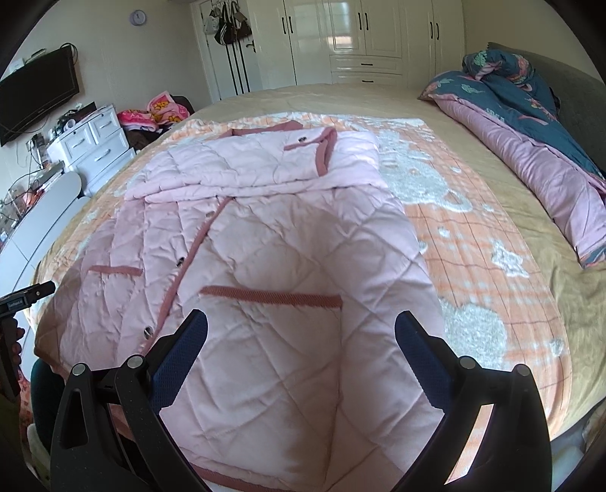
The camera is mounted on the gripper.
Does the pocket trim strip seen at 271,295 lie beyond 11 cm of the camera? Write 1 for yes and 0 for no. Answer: 1
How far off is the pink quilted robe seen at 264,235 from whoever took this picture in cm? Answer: About 27.8 cm from the camera.
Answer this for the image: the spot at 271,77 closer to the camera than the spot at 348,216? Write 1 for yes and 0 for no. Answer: 0
